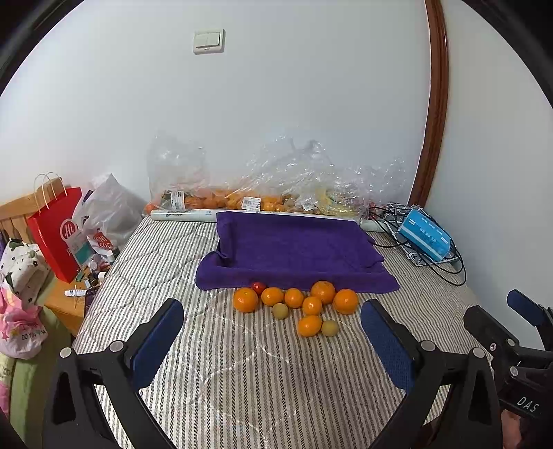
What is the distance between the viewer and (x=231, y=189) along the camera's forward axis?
0.603m

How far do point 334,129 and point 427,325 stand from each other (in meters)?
0.590

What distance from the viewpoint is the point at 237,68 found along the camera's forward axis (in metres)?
0.451

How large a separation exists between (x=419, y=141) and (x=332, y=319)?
742 millimetres

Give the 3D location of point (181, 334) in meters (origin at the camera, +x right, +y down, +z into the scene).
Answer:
(-0.138, 0.144, 0.277)

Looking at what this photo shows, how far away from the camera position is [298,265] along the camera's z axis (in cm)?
43.0

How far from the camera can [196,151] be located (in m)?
0.435

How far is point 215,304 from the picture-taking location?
337 millimetres

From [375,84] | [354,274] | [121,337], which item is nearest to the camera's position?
[121,337]

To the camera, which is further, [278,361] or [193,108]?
[193,108]

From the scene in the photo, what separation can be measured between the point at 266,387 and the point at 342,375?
10.7 centimetres

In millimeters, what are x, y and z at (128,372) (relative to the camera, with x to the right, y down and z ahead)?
(-52, 48, 52)

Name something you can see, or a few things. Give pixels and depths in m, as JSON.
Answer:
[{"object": "purple towel", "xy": [294, 251], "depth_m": 0.465}, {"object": "striped mattress", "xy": [241, 372], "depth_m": 0.242}]

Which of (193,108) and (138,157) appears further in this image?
(138,157)

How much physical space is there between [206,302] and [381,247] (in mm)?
448

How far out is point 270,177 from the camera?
599 millimetres

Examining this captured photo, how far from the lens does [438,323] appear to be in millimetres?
307

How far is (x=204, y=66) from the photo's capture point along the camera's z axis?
17.10 inches
